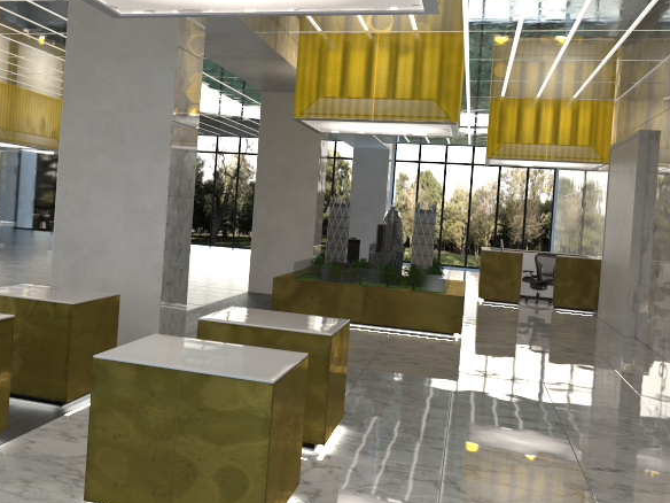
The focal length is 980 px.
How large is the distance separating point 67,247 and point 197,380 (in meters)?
6.99

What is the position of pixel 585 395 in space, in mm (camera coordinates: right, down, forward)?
(3249, 1967, 15519)

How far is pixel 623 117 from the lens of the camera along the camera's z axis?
29151 mm

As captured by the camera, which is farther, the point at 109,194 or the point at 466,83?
the point at 466,83

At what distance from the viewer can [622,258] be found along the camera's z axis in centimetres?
2613

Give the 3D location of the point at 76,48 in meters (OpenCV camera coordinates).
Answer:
(-3.42, -2.80, 13.14)

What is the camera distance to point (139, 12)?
375 inches

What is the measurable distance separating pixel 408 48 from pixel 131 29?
8.50 meters

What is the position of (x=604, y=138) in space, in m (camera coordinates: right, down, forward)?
(7.04, -3.18, 30.76)

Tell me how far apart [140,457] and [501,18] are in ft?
45.6

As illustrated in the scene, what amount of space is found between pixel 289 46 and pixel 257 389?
50.1 feet

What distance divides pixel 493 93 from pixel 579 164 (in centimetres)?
375

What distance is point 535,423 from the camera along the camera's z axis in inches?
509

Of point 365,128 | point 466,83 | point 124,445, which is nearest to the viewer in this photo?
point 124,445

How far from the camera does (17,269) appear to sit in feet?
88.6

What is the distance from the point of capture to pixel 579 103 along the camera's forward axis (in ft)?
101

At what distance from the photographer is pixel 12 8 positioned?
60.2 ft

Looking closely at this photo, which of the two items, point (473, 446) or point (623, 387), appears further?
point (623, 387)

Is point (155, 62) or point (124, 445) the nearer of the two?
point (124, 445)

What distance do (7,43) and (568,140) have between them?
53.1ft

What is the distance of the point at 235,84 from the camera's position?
29.8 metres

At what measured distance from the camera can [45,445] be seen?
28.4 feet

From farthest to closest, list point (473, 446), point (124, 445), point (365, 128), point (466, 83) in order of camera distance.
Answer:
point (466, 83) → point (365, 128) → point (473, 446) → point (124, 445)
